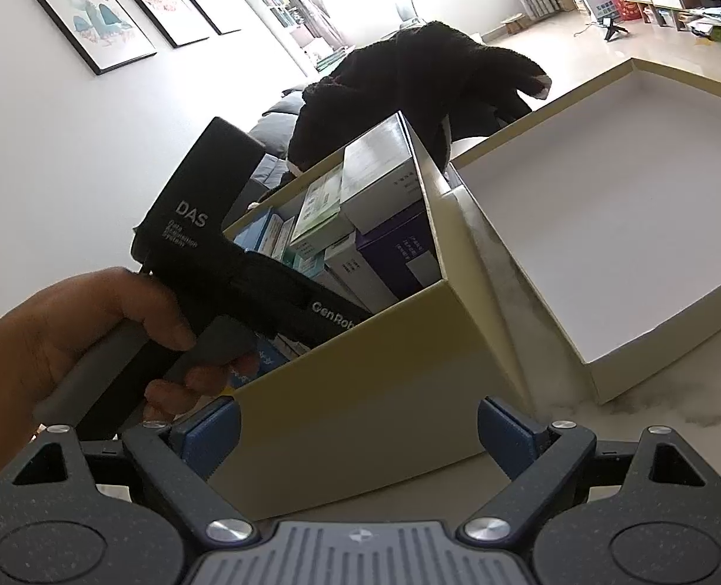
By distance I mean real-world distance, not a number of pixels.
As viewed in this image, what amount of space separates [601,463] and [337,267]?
0.880ft

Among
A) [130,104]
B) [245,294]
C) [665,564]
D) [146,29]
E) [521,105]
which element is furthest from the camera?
[146,29]

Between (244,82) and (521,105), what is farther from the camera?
(244,82)

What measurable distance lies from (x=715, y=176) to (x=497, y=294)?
0.653 ft

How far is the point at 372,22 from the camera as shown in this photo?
382.1cm

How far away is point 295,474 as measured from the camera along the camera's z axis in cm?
24.0

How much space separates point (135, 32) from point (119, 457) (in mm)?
2196

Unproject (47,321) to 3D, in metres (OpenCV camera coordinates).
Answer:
(-0.148, 0.013, 0.171)

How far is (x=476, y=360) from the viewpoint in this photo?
0.598 ft

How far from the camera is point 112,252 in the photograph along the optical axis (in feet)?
3.696

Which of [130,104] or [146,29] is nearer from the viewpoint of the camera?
[130,104]

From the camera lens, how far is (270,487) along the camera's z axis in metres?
0.251

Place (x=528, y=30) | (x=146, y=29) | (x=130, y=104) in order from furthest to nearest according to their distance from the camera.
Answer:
1. (x=528, y=30)
2. (x=146, y=29)
3. (x=130, y=104)

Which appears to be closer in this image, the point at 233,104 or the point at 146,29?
the point at 146,29

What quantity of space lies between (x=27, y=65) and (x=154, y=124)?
602 mm

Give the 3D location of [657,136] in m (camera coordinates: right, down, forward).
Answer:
(0.262, -0.139, 0.308)

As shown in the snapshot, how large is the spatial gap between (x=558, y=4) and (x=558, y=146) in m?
4.583

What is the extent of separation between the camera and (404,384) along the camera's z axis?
0.191 meters

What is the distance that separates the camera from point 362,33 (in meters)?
3.907

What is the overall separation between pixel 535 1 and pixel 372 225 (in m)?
4.650

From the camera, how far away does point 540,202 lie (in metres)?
0.352

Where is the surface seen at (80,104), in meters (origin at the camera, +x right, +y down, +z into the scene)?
(-0.964, -0.653, 1.200)

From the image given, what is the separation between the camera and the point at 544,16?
3612mm
